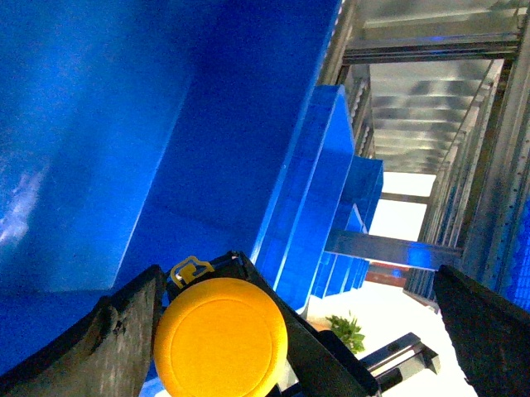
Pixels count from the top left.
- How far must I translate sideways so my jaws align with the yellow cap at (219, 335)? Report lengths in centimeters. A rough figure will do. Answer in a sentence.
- To line the gripper up with the yellow cap at (219, 335), it needs to move 2 centimeters left.
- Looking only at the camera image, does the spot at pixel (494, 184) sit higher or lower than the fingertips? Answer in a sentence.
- The spot at pixel (494, 184) is higher in the camera image.
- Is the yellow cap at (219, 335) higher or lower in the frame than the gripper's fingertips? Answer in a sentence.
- The yellow cap at (219, 335) is lower in the frame.
